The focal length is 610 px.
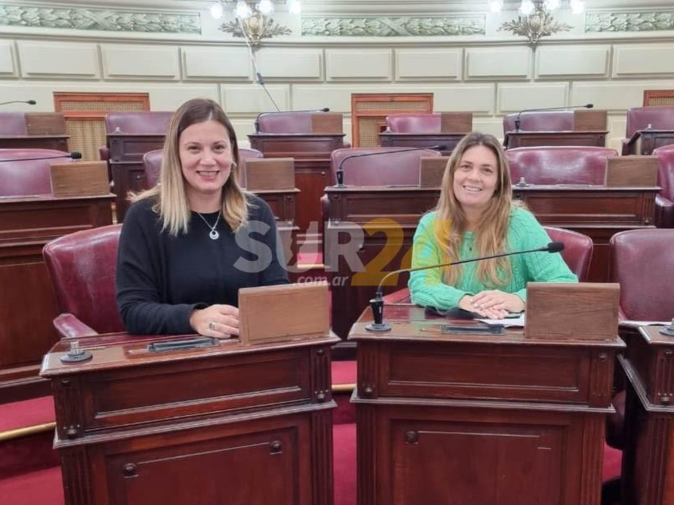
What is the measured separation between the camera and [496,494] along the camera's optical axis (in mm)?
1278

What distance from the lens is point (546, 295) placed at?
3.90 feet

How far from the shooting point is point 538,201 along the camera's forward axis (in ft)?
8.57

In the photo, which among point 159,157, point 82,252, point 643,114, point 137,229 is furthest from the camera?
point 643,114

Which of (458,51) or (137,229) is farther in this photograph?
(458,51)

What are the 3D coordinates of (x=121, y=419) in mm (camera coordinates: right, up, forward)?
(-397, -308, 1137)

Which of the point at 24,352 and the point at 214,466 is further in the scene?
the point at 24,352

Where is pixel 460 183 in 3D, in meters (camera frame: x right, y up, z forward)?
(0.34, 0.19, 1.69)

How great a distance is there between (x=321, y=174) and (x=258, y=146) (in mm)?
496

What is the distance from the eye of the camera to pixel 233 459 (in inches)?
48.1

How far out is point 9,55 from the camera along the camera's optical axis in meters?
5.35

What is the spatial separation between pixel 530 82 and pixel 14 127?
468cm

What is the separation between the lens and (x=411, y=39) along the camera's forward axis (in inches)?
241

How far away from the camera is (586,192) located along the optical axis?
2552 mm

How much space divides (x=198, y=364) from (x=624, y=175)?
6.85ft

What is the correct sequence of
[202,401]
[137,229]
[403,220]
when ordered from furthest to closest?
[403,220] → [137,229] → [202,401]

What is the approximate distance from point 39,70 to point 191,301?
4.93m

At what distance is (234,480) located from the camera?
1.23 meters

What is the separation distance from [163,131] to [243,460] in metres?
3.59

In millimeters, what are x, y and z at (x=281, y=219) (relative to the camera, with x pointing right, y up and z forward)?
(-249, 149, 2743)

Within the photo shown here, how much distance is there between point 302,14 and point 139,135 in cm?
270

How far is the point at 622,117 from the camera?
244 inches

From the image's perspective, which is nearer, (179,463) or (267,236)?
(179,463)
